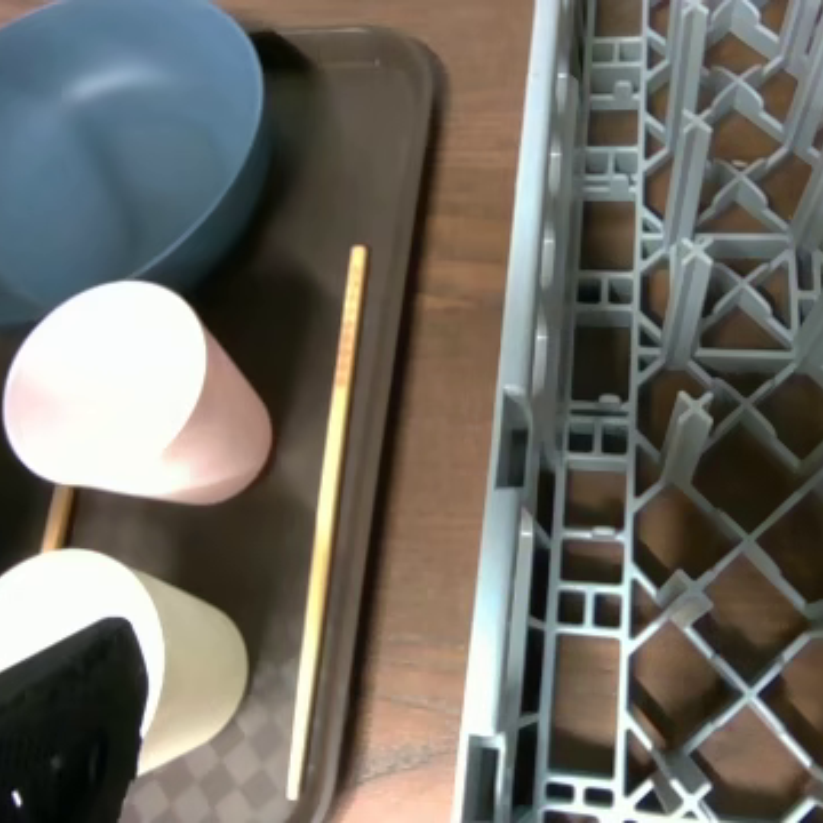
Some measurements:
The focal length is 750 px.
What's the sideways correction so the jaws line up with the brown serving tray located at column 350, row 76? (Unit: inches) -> 3.2 in to the left
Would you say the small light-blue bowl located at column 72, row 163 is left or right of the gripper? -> left
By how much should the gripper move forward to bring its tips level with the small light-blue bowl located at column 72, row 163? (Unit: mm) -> 350 mm
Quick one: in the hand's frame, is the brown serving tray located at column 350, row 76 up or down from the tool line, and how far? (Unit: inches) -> 2.7 in up
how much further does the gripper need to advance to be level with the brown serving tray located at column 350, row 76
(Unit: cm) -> 37.0 cm
